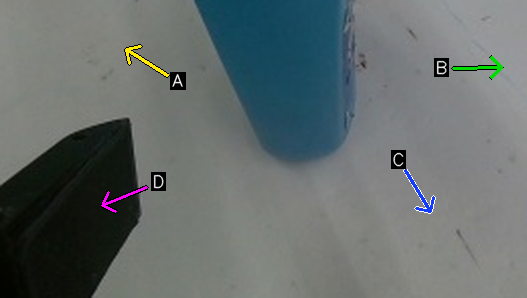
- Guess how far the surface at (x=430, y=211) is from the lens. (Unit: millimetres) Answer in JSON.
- {"result_mm": 186}
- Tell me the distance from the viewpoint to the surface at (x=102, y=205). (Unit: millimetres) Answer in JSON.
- {"result_mm": 84}
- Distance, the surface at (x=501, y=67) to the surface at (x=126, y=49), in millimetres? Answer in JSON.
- {"result_mm": 194}
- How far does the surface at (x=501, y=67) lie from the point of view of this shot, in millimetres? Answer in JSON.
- {"result_mm": 203}
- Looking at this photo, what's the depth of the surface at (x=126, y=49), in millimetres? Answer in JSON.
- {"result_mm": 242}
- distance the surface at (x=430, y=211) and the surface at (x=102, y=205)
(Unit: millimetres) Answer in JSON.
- {"result_mm": 145}
